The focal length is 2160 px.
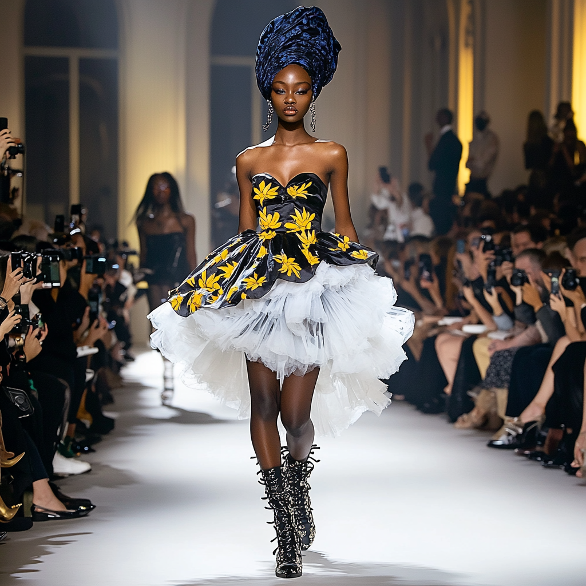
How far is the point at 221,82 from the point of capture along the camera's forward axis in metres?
25.1

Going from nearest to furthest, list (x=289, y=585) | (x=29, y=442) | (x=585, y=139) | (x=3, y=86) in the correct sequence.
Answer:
1. (x=289, y=585)
2. (x=29, y=442)
3. (x=585, y=139)
4. (x=3, y=86)

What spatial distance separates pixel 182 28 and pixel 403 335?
1733 centimetres

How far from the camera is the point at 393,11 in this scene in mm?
24766

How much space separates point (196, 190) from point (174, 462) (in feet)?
47.3

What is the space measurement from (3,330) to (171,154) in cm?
1718

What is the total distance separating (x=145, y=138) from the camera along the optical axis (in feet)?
76.8

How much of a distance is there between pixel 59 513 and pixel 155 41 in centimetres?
1629

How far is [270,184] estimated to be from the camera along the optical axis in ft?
20.8

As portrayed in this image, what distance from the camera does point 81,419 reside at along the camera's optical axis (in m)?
10.8

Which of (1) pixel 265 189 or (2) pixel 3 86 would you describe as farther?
(2) pixel 3 86

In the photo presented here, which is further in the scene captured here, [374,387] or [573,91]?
[573,91]

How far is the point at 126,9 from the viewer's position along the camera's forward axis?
2320cm

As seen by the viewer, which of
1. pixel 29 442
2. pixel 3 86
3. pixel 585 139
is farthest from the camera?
pixel 3 86

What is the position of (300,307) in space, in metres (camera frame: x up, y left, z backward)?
(-0.04, -0.02, -5.93)

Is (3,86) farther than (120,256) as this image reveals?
Yes

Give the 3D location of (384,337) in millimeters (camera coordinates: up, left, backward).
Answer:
(-130, -268, -6336)

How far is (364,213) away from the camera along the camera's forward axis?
24.8 metres

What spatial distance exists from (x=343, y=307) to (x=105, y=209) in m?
17.9

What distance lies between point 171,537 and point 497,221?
22.4 feet

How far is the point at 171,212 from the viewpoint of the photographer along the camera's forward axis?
14156 mm

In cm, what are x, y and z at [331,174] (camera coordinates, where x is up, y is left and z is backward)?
(36, -11, -647)

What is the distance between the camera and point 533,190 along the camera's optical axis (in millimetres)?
14820
